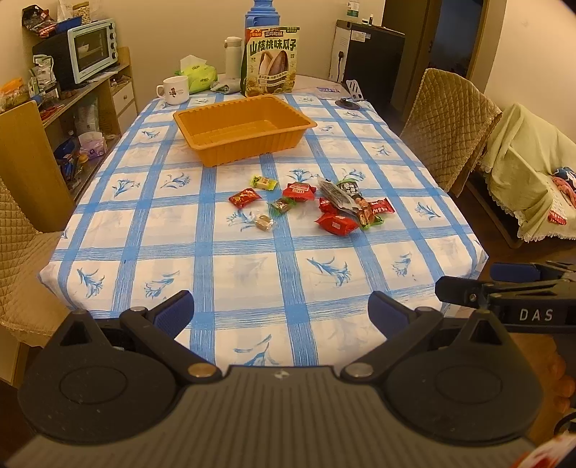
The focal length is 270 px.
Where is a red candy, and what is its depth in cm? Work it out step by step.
Location: (337, 225)
Edges: (316, 219), (354, 229)
Span in pixels = sqrt((354 - 316)**2 + (229 - 219)**2) = 39 px
Physical span ~ 6.0 cm
Depth = focal length * physical span / span in pixels = 270 * 6.0 / 39 = 41.5 cm
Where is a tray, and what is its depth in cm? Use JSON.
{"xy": [230, 130], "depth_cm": 63.1}
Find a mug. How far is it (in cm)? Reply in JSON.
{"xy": [175, 86], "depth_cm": 71.3}
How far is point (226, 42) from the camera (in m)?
0.851
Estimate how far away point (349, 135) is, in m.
0.672
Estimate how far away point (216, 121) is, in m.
0.622
